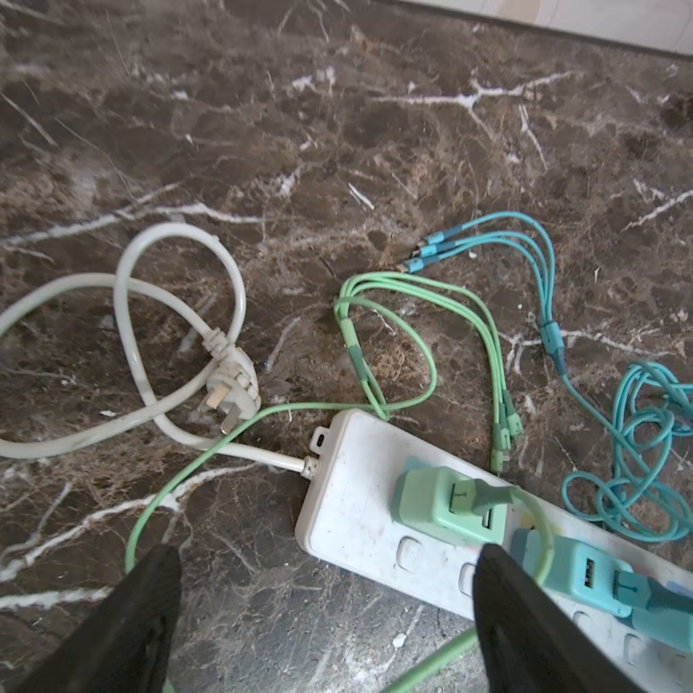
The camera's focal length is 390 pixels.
<question>Camera view: the white plug at pixel x=226, y=384 left or right of the gripper?</question>
<answer>left</answer>
<question>Does the TCP fall short of the white plug at pixel x=226, y=384 after 0.062 metres along its heading?</question>
<answer>Yes.</answer>
<question>Tell me the sideways offset of the teal plug at pixel x=586, y=575 relative to the end effector. Give it in metres. Number only. Count right as positive.</question>
<answer>+0.137</answer>
<question>Is the arm lined up on the mint green plug at pixel x=443, y=503, give or take 0.05 metres?</question>
<answer>No.</answer>
<question>Please estimate how far the teal plug at pixel x=586, y=575 lies ahead of the gripper tips along its pointing axis. Give it in metres. Number only.</question>
<answer>0.068</answer>
<question>Is the teal plug at pixel x=586, y=575 higher or lower than the gripper's aim point in the wrist camera, and by what distance, in metres? Number only. Positive means up.</question>
<answer>-0.104</answer>
<question>How far does the TCP still need to travel forward to reach the level of the mint green plug at pixel x=443, y=503, in metres? Number only.</question>
<answer>0.071</answer>
